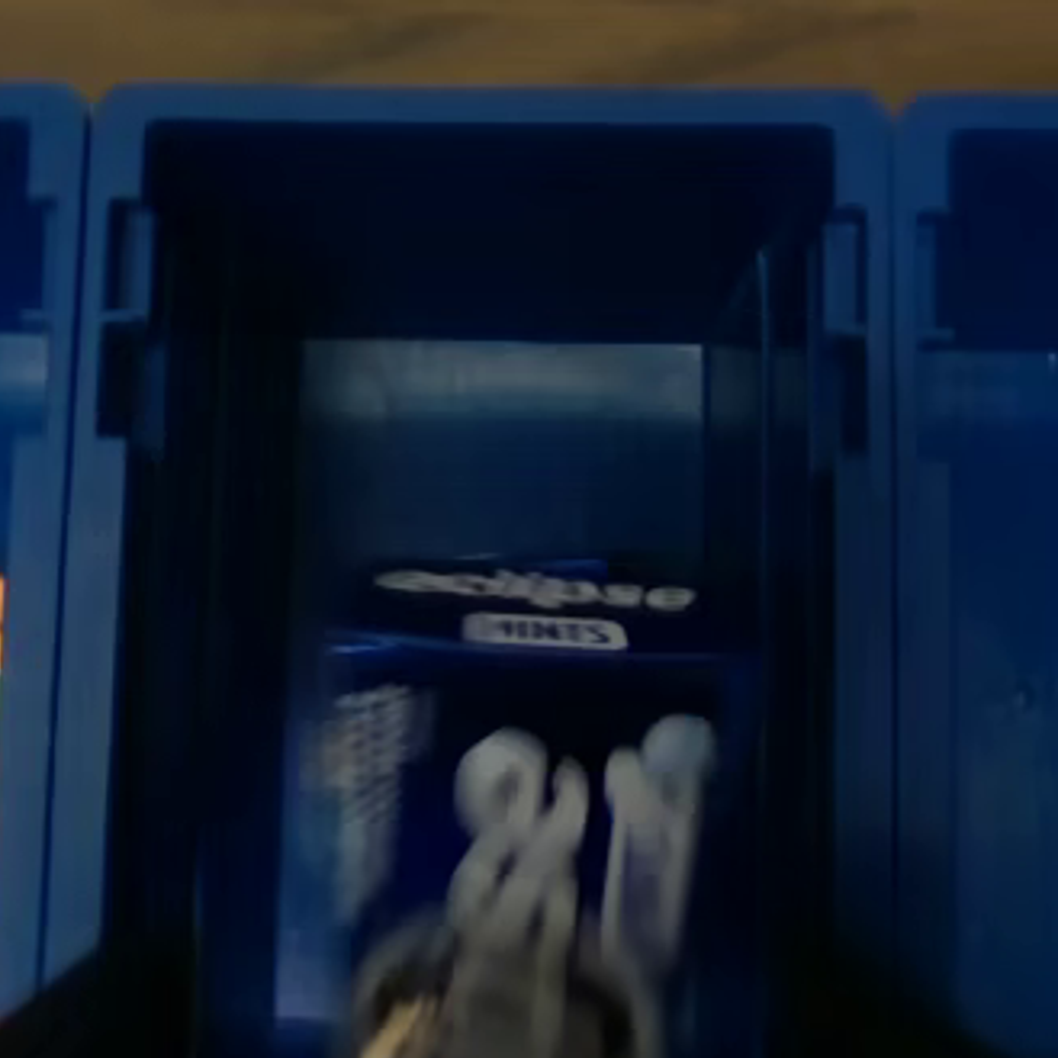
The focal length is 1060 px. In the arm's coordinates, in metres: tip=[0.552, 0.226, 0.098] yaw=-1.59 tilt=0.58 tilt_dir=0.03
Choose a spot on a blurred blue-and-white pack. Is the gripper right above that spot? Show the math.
Blurred blue-and-white pack: pixel (506, 918)
Where the gripper would land: (517, 821)
Gap right in the picture ≈ -0.001 m
Gap up in the picture ≈ -0.014 m
Picture right, in the arm's axes = (cos(yaw), sin(yaw)) = (cos(-1.59), sin(-1.59)) = (-0.019, -1.000)
Picture up, in the arm's axes = (-sin(yaw), cos(yaw)) = (1.000, -0.019)
Move = gap right * picture right + gap up * picture up = -0.001 * (-0.019, -1.000) + (-0.014) * (1.000, -0.019) = (-0.014, 0.001) m
New position = tip + move = (0.552, 0.226) + (-0.014, 0.001) = (0.538, 0.227) m
Distance to move = sqrt((-0.014)^2 + 0.001^2) = 0.014 m
Lined up (within 0.02 m)? 0.014 < 0.02, so yes
